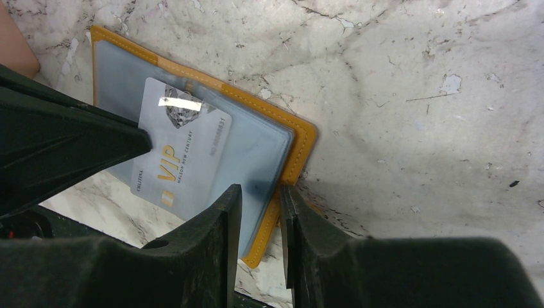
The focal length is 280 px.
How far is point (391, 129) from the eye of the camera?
12.5cm

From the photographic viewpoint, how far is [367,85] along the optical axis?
123 millimetres

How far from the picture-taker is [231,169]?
0.521ft

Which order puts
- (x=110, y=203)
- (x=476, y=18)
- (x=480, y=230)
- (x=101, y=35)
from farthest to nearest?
(x=110, y=203) → (x=101, y=35) → (x=480, y=230) → (x=476, y=18)

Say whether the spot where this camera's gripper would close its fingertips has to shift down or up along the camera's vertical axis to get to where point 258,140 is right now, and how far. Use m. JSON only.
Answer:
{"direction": "up", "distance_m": 0.026}

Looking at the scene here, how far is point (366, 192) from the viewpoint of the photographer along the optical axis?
140 mm

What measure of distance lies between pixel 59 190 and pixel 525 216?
0.723 ft

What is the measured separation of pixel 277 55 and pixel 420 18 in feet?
0.204

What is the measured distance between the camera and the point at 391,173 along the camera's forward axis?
131 mm

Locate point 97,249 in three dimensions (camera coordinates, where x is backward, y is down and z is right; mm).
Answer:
(-32, 11, -21)

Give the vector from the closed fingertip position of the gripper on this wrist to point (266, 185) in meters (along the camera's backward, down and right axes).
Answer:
(-0.004, -0.002, 0.003)

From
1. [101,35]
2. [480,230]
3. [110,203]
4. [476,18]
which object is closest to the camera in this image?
[476,18]

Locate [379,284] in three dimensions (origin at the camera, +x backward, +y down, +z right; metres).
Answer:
(-0.030, 0.014, 0.011)

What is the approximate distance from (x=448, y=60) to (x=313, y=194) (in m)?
0.087

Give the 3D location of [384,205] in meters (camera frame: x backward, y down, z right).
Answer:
(-0.138, 0.024, 0.055)

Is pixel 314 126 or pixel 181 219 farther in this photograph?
pixel 181 219

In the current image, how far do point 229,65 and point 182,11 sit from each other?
1.54 inches

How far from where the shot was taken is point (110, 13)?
0.170 m

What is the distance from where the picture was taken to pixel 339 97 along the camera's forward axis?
130mm

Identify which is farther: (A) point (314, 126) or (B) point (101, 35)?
(B) point (101, 35)

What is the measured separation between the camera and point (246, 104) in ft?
0.490

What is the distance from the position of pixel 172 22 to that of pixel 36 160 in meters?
0.100

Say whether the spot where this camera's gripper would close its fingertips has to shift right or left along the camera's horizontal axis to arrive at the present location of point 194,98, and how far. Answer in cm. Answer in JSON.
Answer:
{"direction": "left", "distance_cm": 3.7}

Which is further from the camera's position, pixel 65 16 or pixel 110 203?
pixel 110 203

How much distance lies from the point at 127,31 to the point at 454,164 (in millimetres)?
193

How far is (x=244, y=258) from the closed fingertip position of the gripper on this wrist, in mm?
58

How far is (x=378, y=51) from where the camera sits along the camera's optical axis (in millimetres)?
116
